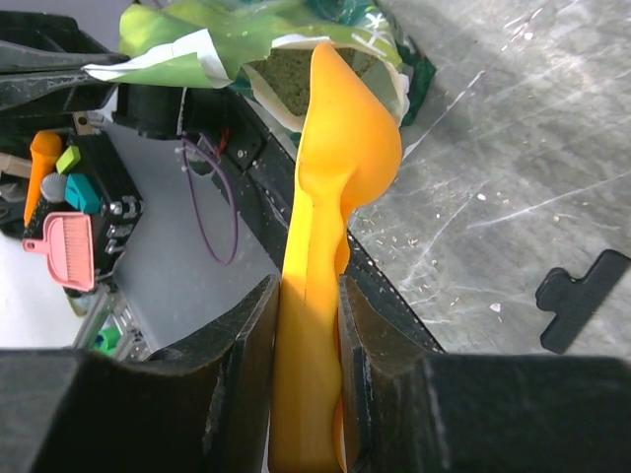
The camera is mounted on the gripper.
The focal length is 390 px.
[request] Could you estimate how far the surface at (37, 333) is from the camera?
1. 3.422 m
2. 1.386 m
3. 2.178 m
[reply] 3.
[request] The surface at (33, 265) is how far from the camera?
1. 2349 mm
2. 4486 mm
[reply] 1.
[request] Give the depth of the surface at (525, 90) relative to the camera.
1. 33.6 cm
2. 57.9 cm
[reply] 1.
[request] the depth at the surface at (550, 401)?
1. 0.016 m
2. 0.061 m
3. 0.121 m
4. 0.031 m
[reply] 4.
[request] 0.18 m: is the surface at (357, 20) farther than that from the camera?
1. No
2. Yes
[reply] 2.
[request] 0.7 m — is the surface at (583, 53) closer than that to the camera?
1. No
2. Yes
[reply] 2.
